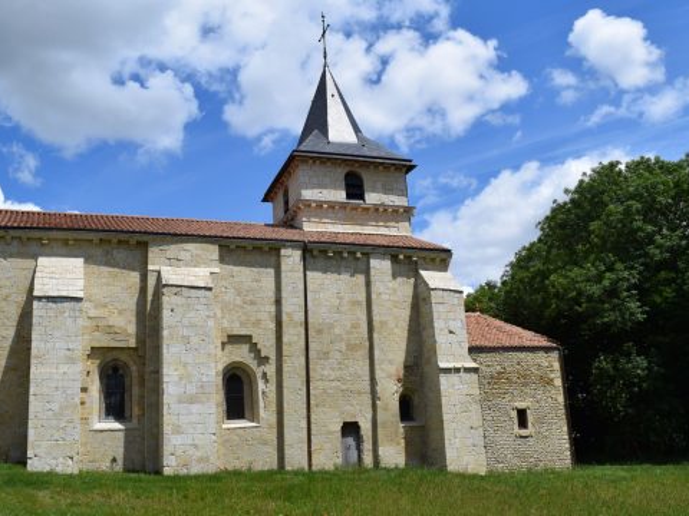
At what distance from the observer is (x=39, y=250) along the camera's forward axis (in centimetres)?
1891

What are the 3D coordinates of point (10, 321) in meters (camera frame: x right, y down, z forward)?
(-8.91, 1.71, 18.17)

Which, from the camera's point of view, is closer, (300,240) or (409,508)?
(409,508)

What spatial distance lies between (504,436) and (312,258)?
839 centimetres

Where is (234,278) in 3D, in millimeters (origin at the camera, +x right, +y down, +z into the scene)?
(-3305, 626, 20783)

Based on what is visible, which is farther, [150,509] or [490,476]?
[490,476]

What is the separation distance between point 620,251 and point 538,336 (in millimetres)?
5662

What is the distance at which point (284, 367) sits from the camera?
20500 mm

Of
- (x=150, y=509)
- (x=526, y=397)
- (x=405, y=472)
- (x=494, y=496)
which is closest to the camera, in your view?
(x=150, y=509)

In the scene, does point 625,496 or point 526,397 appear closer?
point 625,496

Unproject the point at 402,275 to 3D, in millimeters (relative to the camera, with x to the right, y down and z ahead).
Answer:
(1901, 589, 22982)

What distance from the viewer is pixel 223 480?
16672 millimetres

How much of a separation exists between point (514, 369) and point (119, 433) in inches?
500

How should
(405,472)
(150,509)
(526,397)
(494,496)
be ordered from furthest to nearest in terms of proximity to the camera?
(526,397)
(405,472)
(494,496)
(150,509)

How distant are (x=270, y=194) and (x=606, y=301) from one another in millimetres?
14024

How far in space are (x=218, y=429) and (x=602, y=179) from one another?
64.9 ft

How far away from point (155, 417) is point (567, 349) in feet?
56.4

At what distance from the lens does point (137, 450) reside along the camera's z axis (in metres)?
18.4

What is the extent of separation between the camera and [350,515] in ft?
43.0

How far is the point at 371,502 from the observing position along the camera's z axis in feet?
47.2

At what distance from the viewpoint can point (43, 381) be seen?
1707 centimetres

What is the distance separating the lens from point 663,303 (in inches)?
1048

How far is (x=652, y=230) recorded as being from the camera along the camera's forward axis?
2689 cm
